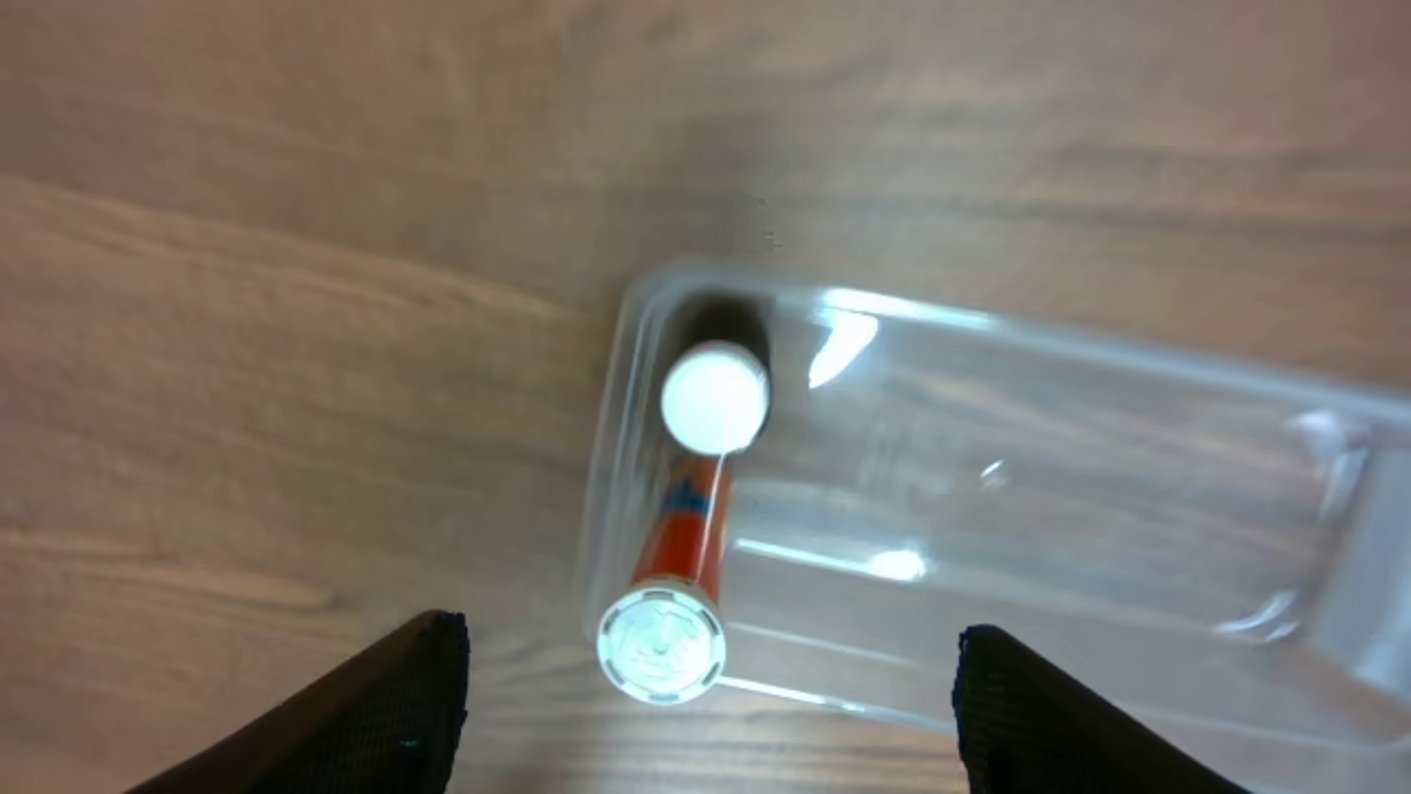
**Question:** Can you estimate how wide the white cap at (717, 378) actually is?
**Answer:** 0.030 m

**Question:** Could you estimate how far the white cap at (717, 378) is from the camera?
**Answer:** 0.197 m

